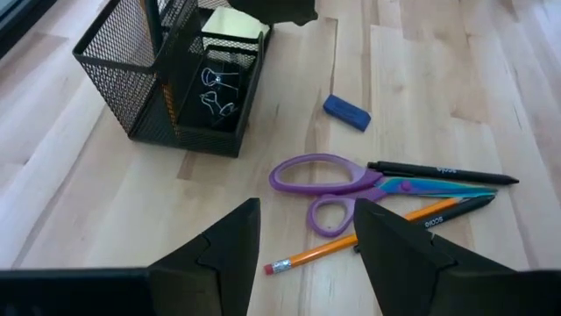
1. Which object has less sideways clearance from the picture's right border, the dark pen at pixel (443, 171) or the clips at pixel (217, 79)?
the dark pen
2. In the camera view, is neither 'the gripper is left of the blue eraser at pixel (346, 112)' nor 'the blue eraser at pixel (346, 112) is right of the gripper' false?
yes
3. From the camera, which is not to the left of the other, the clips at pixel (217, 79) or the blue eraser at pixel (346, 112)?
the blue eraser
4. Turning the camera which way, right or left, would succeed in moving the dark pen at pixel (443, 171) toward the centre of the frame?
right
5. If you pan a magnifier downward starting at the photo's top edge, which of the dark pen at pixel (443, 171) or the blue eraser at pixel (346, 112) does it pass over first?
the blue eraser
